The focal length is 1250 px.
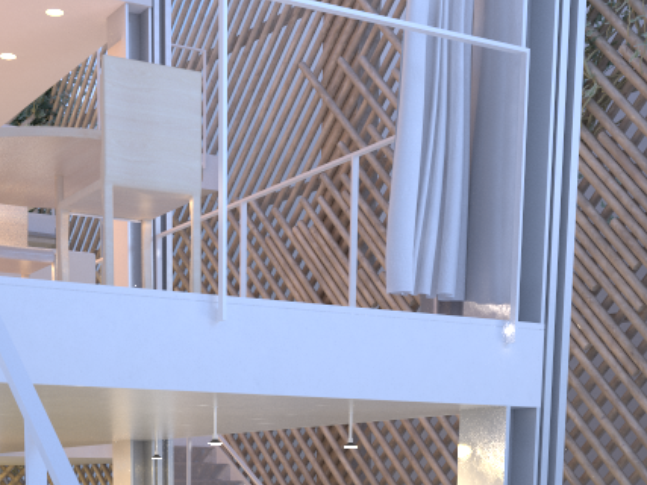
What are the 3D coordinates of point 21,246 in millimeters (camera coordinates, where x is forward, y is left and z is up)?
(3252, 744, -6)

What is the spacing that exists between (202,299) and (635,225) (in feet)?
9.02

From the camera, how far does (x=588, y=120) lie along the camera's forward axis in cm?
499

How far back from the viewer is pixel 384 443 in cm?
554

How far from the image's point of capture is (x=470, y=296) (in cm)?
275

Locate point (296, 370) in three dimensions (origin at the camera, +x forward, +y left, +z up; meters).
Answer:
(2.35, 0.05, -0.22)

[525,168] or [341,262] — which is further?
[341,262]

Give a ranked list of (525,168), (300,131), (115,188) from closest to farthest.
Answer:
1. (115,188)
2. (525,168)
3. (300,131)

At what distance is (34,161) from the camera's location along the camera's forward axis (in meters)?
2.74

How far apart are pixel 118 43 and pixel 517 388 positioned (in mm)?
2256

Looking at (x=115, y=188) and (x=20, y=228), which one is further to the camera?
(x=20, y=228)

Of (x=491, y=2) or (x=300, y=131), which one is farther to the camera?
(x=300, y=131)

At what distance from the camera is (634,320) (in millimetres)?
4622

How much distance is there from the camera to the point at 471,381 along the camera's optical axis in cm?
257

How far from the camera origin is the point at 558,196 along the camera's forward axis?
8.99 ft

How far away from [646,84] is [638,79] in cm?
4

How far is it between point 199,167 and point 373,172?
138 inches

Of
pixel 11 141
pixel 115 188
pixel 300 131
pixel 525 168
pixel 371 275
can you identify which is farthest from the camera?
pixel 300 131

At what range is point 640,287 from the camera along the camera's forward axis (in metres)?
4.64

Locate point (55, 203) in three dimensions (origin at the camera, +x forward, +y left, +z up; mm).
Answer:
(3105, 624, 85)

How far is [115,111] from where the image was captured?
94.6 inches

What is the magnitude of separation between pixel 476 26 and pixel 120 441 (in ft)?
6.41

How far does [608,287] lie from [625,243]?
15 cm
